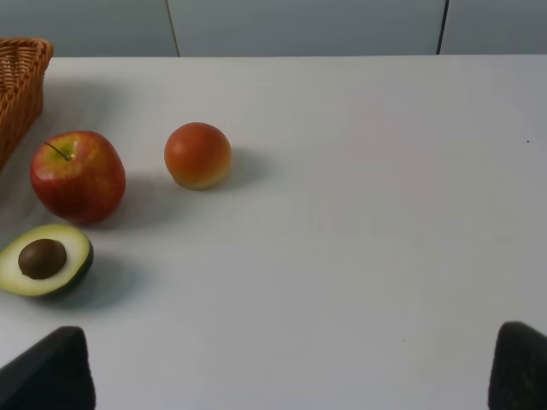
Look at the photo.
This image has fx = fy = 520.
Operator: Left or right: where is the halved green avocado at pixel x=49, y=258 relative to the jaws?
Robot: left
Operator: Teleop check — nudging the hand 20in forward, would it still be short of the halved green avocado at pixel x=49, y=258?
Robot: nope
